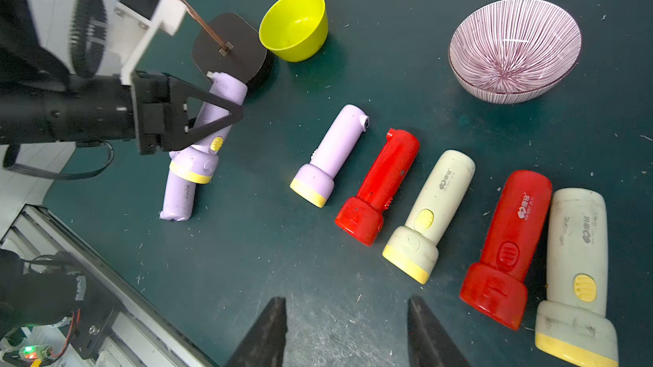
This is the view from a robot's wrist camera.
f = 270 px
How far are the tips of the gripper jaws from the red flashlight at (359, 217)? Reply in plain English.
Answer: 17.0 cm away.
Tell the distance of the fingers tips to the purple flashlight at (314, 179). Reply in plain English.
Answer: 20.9 cm.
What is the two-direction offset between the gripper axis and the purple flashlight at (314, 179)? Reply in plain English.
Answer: Move 3.2 cm to the left and 6.4 cm down.
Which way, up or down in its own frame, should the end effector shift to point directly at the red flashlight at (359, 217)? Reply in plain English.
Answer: To aim directly at the red flashlight at (359, 217), the end effector must shift, in its own frame, down.
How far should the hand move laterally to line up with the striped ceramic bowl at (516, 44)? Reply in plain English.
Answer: Something like 19.6 cm to the right.
